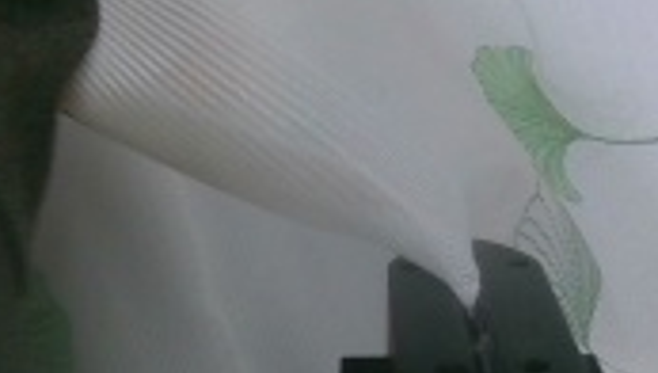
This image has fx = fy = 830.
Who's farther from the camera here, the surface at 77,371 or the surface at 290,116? The more distant is the surface at 77,371.
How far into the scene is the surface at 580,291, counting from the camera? I'd say 21.4cm.
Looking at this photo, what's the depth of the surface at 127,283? The surface at 127,283 sits about 21.9cm away.
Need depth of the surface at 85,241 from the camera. Estimated at 22.4cm.
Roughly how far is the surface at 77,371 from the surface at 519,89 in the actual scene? 14.4cm
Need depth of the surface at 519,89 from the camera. Looks like 24.1cm.
